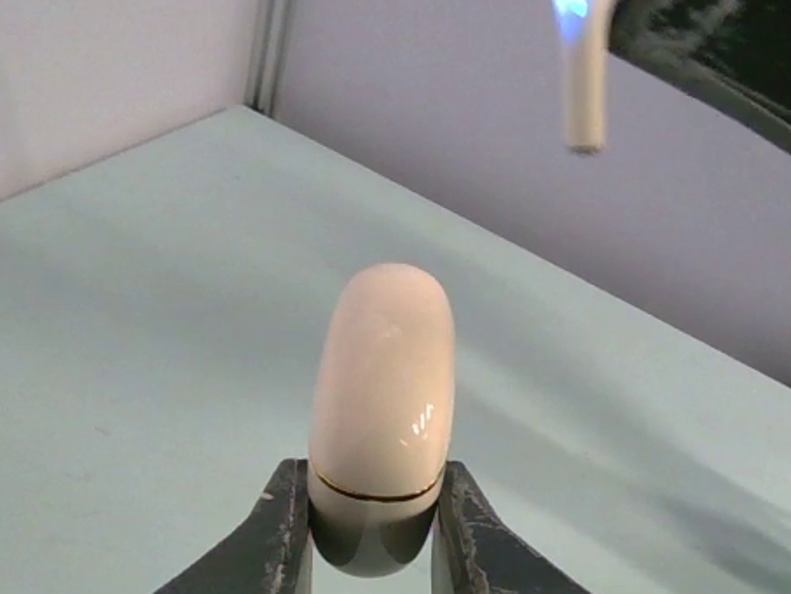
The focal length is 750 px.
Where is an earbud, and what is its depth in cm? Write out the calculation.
Pixel: (383, 390)
Edges: (363, 576), (400, 264)
Size in the image = √((400 - 363)² + (576 - 264)²) = 314 px
True size ≈ 5.2 cm
Distance = focal length · true size / size in the image = 750 · 5.2 / 314 = 12.4 cm
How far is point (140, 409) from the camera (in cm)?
51.2
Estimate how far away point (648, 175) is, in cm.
76.9
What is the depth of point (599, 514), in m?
0.56
